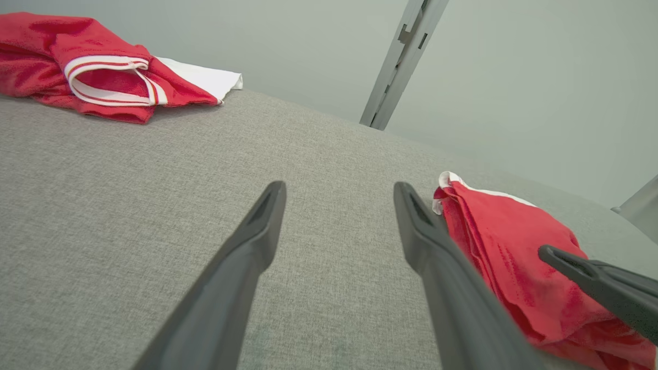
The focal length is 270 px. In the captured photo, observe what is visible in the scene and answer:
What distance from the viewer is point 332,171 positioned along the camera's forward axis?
28.6 cm

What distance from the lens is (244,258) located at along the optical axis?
0.236 ft

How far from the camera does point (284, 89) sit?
2.217 ft

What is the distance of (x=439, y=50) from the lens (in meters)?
0.611

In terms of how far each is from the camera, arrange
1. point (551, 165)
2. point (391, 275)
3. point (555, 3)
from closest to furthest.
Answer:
point (391, 275) < point (555, 3) < point (551, 165)

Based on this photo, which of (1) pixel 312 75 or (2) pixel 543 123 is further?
(2) pixel 543 123

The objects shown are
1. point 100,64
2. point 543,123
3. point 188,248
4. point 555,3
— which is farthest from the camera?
point 543,123

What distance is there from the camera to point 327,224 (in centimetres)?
22.9

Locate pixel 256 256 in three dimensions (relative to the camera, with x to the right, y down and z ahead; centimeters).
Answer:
(-2.1, 2.0, 7.7)

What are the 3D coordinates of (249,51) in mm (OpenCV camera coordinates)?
(-188, -317, 619)

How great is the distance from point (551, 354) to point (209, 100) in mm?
394

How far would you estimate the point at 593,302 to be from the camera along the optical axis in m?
0.174

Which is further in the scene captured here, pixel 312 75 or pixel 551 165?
pixel 551 165

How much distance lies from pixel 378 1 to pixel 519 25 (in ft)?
1.071

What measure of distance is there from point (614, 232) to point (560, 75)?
0.431 meters

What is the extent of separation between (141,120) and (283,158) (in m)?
0.141

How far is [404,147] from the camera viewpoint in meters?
0.401

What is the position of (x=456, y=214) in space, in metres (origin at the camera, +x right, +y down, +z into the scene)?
(0.112, 0.026, 0.234)

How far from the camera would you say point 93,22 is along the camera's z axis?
24.5 cm

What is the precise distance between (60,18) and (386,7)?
54.8 cm

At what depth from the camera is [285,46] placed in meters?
0.611

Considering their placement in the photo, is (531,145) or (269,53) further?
(531,145)

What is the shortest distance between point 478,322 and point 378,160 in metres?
0.285
